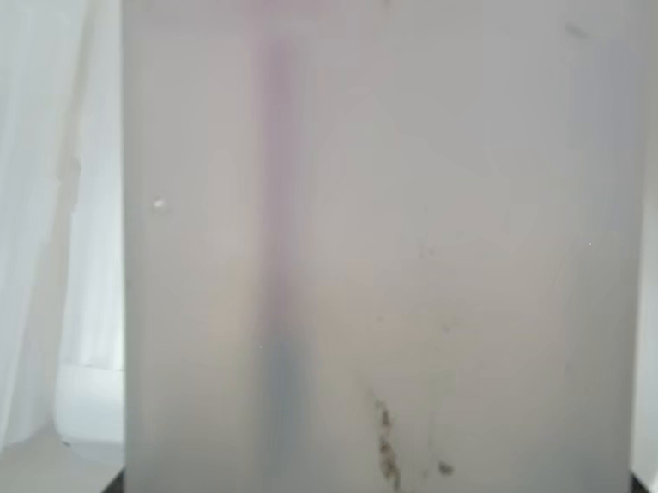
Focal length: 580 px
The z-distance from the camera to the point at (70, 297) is 26.4 cm.
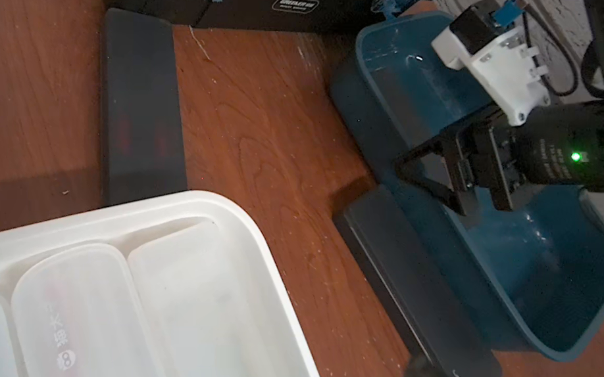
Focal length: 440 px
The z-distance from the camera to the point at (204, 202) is 31.5 cm.
